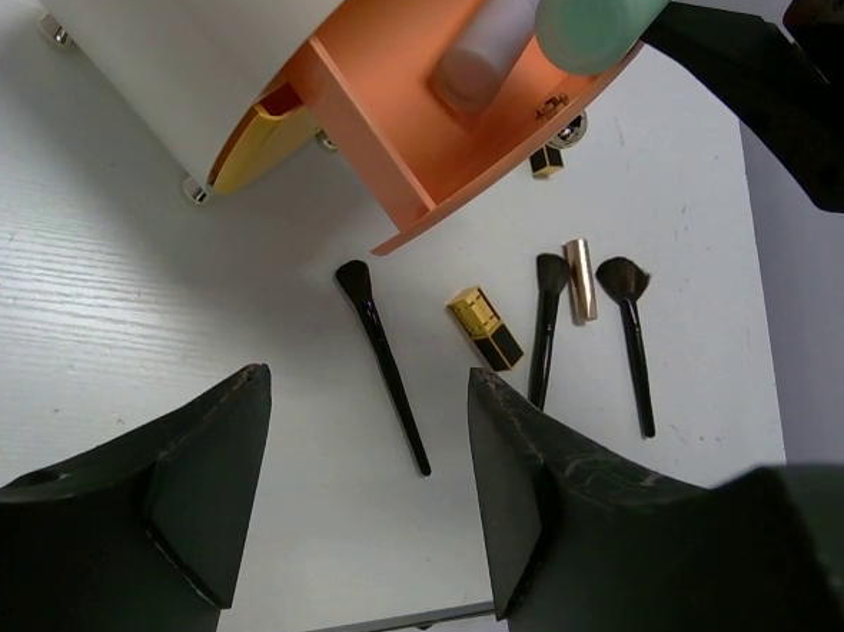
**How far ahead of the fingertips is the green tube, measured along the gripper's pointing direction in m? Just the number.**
0.094

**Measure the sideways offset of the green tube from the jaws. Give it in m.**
right by 0.067

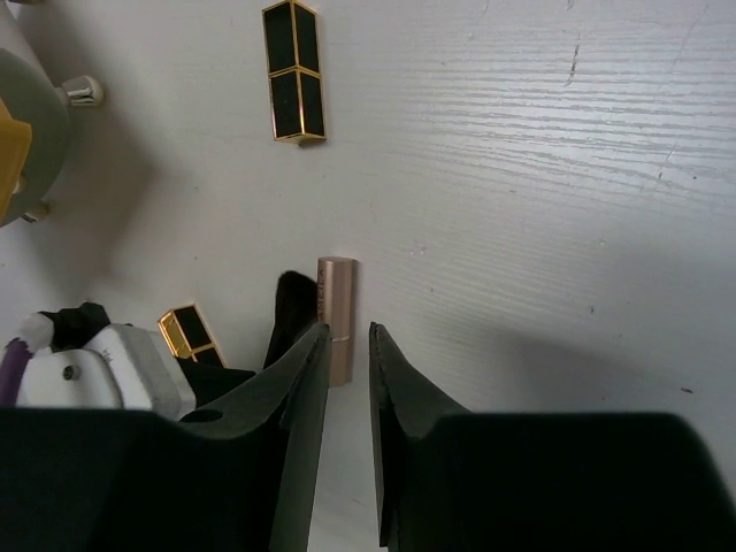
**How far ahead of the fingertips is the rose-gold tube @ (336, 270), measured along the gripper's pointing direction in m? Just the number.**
0.092

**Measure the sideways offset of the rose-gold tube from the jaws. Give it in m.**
left by 0.013

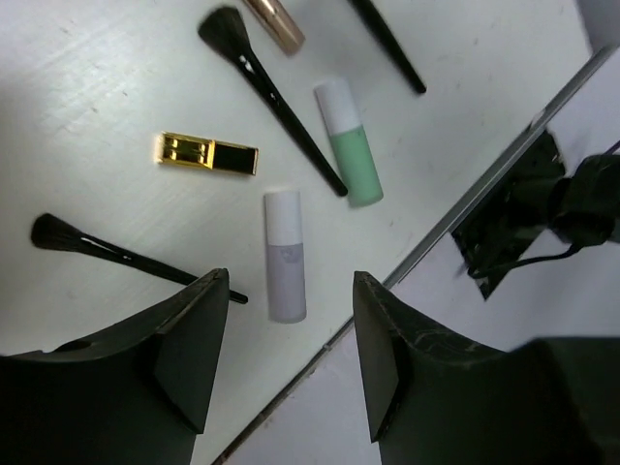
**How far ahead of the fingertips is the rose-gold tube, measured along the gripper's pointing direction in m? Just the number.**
0.252

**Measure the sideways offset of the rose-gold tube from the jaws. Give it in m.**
left by 0.013

